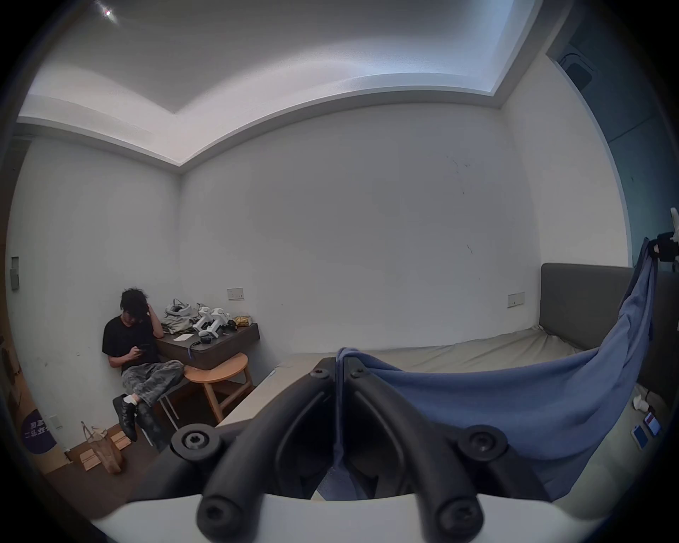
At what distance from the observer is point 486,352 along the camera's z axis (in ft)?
3.222

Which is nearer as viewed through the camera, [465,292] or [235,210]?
[465,292]

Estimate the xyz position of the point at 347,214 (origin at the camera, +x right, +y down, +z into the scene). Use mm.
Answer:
(51, -389, 1318)

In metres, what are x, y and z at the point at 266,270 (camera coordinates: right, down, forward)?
(-0.555, -0.016, 1.463)

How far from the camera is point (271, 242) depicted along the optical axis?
4.730ft

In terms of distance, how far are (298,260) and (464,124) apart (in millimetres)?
1700

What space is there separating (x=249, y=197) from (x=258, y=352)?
1299 millimetres

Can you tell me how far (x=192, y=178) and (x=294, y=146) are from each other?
1.222 metres

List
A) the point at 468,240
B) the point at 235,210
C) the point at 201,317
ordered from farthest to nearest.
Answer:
the point at 235,210
the point at 201,317
the point at 468,240

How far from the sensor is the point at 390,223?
1.267 metres

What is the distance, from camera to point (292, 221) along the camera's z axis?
1.398 meters

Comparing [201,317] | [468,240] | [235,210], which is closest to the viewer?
[468,240]

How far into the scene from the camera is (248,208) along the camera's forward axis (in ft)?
4.815

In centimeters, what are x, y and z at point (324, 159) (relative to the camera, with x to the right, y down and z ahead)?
(-11.0, -82.5, 132.4)

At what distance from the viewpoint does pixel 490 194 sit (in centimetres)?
110.3

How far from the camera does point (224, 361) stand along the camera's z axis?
1.081 m

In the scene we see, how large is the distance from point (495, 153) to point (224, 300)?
2.551 meters

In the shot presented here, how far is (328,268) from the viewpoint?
136.6cm

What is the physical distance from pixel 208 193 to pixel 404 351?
215.0 cm

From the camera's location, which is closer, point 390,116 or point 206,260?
point 390,116

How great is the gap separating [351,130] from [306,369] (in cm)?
172.4

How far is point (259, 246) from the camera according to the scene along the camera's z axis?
4.806ft
